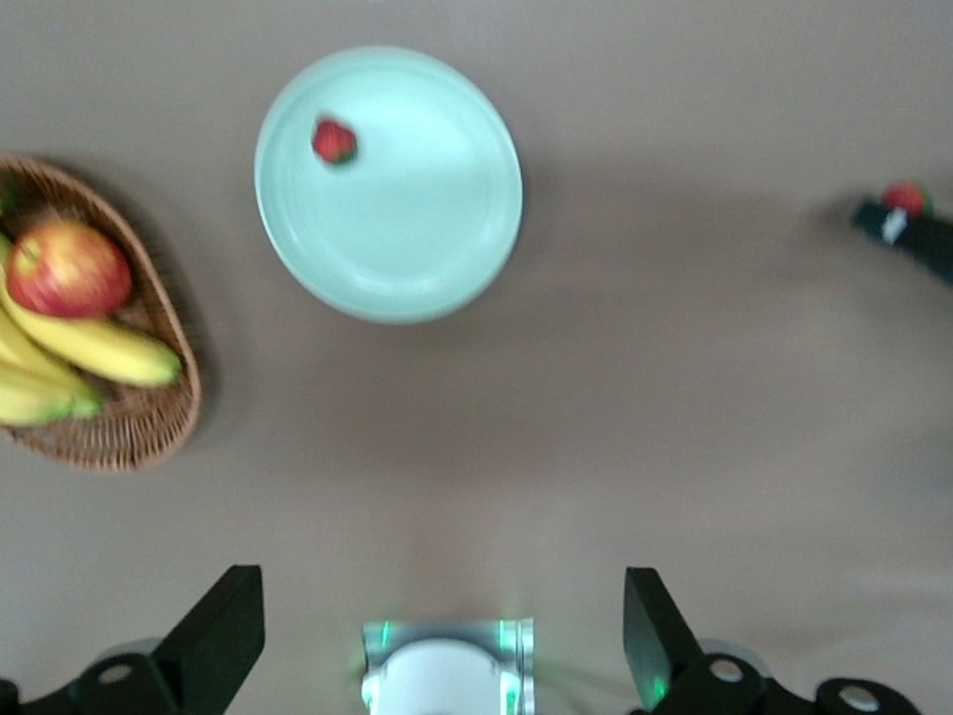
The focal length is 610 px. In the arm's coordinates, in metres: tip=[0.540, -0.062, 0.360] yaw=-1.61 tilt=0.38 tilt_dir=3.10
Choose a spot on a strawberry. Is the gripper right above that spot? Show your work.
Strawberry: at (333, 144)
Going straight down, the gripper lands at: (469, 223)
Gap right in the picture ≈ -0.095 m
Gap up in the picture ≈ 0.065 m
Picture right, in the arm's axes = (cos(yaw), sin(yaw)) = (cos(-1.61), sin(-1.61)) = (-0.039, -0.999)
Picture up, in the arm's axes = (-sin(yaw), cos(yaw)) = (0.999, -0.039)
Move = gap right × picture right + gap up × picture up = -0.095 × (-0.039, -0.999) + 0.065 × (0.999, -0.039) = (0.069, 0.092) m
Target = tip + move = (0.540, -0.062) + (0.069, 0.092) = (0.609, 0.030) m
Distance to move = √(0.069² + 0.092²) = 0.115 m
Lined up (within 0.02 m)? 0.115 ≥ 0.02, so no
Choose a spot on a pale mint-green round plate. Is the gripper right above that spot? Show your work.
Pale mint-green round plate: at (396, 232)
Going straight down, the gripper lands at: (469, 223)
Gap right in the picture ≈ -0.059 m
Gap up in the picture ≈ -0.007 m
Picture right, in the arm's axes = (cos(yaw), sin(yaw)) = (cos(-1.61), sin(-1.61)) = (-0.039, -0.999)
Picture up, in the arm's axes = (-sin(yaw), cos(yaw)) = (0.999, -0.039)
Move = gap right × picture right + gap up × picture up = -0.059 × (-0.039, -0.999) + (-0.007) × (0.999, -0.039) = (-0.005, 0.059) m
Target = tip + move = (0.540, -0.062) + (-0.005, 0.059) = (0.535, -0.003) m
Distance to move = √((-0.005)² + 0.059²) = 0.059 m
Lined up (within 0.02 m)? 0.059 ≥ 0.02, so no
